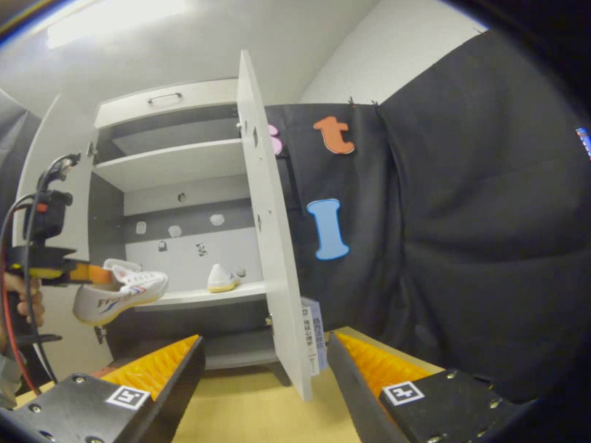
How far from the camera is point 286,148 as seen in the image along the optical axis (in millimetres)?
1168

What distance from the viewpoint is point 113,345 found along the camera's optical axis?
427 mm

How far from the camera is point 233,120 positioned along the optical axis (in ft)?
2.47

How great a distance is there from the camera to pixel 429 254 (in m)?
0.98

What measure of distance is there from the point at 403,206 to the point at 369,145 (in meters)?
0.43

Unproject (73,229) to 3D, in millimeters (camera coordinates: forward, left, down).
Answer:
(396, 560, 6)

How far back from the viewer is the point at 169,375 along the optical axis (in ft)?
0.25

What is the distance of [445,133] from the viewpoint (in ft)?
2.77

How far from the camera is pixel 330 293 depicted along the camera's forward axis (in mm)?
1010

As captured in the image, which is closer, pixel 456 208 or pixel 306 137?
pixel 456 208

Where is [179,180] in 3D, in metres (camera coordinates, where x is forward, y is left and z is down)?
(0.785, 0.427, -0.186)

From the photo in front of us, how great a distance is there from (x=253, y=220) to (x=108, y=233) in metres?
0.53

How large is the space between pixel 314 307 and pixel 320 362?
21.2 cm

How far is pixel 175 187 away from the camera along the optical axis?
0.80 m

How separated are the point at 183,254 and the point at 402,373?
82.2cm

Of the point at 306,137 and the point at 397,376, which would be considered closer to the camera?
the point at 397,376

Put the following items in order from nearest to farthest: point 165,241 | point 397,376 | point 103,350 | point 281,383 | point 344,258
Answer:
1. point 397,376
2. point 103,350
3. point 281,383
4. point 165,241
5. point 344,258

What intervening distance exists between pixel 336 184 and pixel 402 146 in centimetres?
47.7

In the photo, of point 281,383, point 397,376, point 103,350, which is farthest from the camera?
point 281,383

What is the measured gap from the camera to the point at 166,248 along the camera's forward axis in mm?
748

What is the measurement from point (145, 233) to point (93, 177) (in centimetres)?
31.3

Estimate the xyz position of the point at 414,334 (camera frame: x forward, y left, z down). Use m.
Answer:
(1.016, -0.677, 0.669)

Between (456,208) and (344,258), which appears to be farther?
(344,258)
